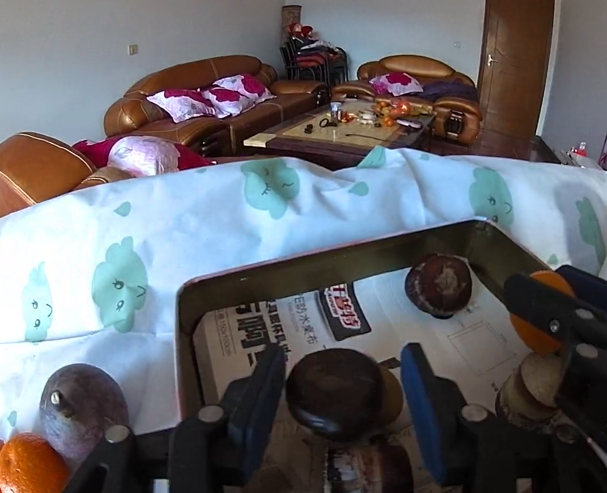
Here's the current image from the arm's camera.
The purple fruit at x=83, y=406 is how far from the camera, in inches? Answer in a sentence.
The purple fruit at x=83, y=406 sits 4.1 inches from the camera.
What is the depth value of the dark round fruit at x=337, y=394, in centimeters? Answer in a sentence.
In camera coordinates, the dark round fruit at x=337, y=394 has a depth of 9.3 centimeters.
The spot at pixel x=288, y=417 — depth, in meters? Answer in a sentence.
Measured from the camera, the spot at pixel x=288, y=417 is 0.141 meters away.
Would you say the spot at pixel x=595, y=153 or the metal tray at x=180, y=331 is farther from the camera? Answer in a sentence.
In this photo, of the spot at pixel x=595, y=153 and the metal tray at x=180, y=331, the more distant one is the spot at pixel x=595, y=153.
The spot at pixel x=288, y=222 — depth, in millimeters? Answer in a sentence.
Looking through the camera, the spot at pixel x=288, y=222 is about 206 millimeters away.
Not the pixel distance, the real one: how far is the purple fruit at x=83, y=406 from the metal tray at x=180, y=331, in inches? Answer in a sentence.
A straight line from the purple fruit at x=83, y=406 to the metal tray at x=180, y=331 would be 2.3 inches long.
